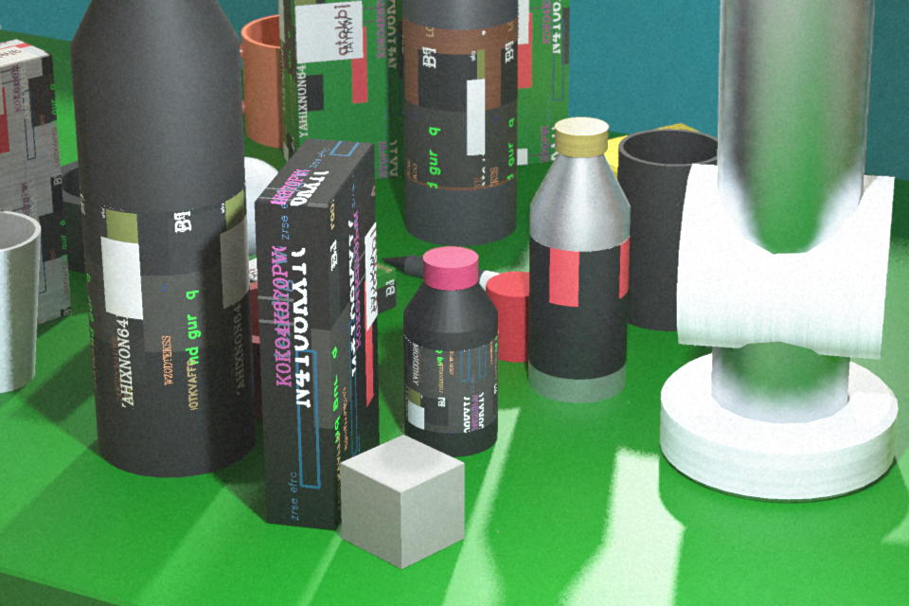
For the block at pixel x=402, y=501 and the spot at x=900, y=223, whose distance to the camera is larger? the spot at x=900, y=223
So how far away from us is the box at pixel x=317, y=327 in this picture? 4.0 feet
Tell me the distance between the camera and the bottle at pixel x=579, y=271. 4.5 feet
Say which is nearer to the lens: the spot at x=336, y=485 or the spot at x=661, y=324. the spot at x=336, y=485
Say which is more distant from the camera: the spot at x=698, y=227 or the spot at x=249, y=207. the spot at x=249, y=207
